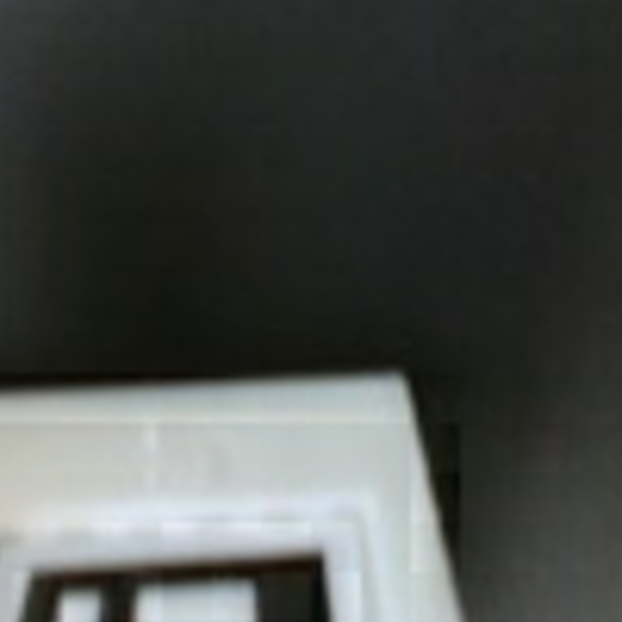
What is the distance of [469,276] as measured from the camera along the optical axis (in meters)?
0.088

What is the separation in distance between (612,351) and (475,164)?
16mm

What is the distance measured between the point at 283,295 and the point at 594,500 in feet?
0.102

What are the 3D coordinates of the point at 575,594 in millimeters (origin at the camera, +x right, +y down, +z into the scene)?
(25, 15, 94)

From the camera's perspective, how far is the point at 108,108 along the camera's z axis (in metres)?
0.084

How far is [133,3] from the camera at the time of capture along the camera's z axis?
0.272 ft

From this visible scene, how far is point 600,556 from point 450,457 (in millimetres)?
15

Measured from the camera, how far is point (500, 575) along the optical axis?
0.306 feet

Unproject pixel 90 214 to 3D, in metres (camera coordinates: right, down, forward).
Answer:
(-0.019, -0.005, 0.086)

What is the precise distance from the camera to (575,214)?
0.087 m

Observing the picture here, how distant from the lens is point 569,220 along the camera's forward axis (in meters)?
0.088

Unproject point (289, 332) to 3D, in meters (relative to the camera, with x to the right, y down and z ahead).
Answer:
(-0.002, 0.001, 0.088)

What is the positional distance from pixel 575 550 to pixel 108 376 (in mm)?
45

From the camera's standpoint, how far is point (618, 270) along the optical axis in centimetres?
8.9

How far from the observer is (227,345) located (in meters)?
0.089

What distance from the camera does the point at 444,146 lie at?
86mm
